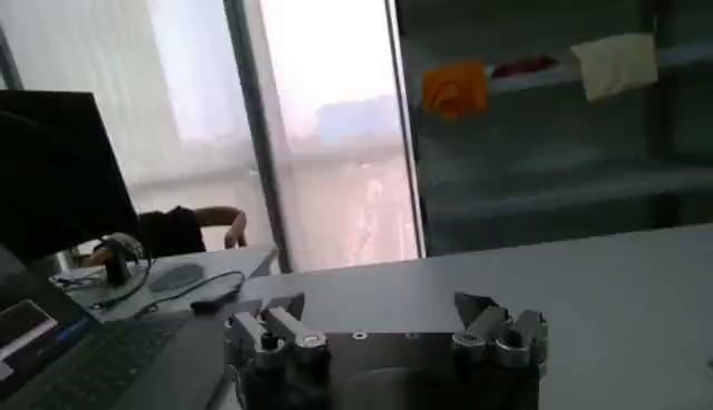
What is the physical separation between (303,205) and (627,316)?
61.50 inches

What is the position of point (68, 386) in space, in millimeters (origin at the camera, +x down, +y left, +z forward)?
(194, 318, 402)

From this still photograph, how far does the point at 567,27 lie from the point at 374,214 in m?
1.084

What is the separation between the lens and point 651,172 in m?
1.187

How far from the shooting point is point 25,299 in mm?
495

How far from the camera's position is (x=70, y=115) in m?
0.784

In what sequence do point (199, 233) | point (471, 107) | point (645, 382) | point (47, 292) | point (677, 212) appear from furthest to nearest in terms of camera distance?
point (199, 233), point (677, 212), point (471, 107), point (47, 292), point (645, 382)

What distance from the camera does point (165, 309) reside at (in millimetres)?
583

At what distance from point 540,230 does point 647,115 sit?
57.3 centimetres

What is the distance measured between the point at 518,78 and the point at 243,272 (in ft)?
3.079

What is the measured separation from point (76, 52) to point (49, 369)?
1.939 metres

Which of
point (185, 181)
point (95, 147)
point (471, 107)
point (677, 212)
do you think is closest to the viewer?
point (95, 147)

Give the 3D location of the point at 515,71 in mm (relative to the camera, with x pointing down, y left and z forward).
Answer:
(-443, -507, 1176)

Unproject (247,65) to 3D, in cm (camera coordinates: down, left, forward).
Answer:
(-67.1, 51.1, 170.3)

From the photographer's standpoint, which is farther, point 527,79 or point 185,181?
point 185,181

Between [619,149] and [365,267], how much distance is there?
131.7 centimetres

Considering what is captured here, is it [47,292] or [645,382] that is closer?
[645,382]

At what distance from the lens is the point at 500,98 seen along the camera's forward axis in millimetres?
1404

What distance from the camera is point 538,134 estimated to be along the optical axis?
1427mm

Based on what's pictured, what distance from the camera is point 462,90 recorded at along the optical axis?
105.7cm

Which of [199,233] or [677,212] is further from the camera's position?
[199,233]

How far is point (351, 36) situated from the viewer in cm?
161.0

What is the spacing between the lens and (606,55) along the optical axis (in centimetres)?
101.7
